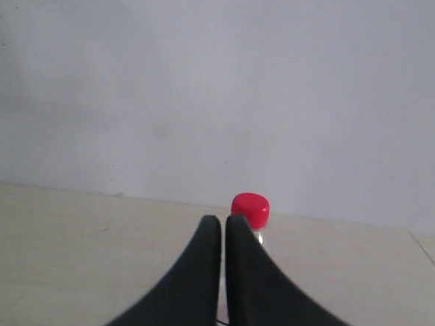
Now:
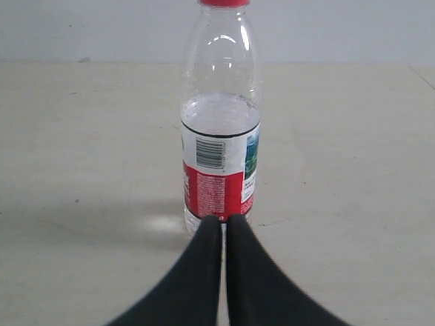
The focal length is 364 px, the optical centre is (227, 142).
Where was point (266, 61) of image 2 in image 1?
[279, 212]
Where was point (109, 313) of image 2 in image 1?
out of view
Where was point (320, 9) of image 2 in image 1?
[329, 175]
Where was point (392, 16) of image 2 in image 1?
[393, 188]
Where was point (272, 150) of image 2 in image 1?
hidden
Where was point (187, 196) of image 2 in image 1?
out of view
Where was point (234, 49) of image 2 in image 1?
hidden
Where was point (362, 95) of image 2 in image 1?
[366, 259]
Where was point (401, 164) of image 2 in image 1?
out of view
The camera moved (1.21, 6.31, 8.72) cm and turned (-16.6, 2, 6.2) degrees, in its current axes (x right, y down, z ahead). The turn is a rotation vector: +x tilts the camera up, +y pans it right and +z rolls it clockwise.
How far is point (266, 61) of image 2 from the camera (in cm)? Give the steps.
Same point in image 1: (279, 212)
Lens distortion: small
Corrected for the turn = (279, 212) rotated by (16.6, -2, -6.2) degrees = (267, 100)
Disparity in y = 100 − 61 = 39 px
Pixels from centre = 100 − 142 = -42 px
Depth = (focal length × move down − pixels from centre × move ahead) / disparity = (364 × 6.31 − (-42) × 8.72) / 39 = (2296.84 − (-366.24)) / 39 = 2663.08 / 39 = 68.3 cm
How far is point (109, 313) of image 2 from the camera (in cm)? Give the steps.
Same point in image 1: out of view, so can't triangulate
Depth by eye ≈ 28.9 cm
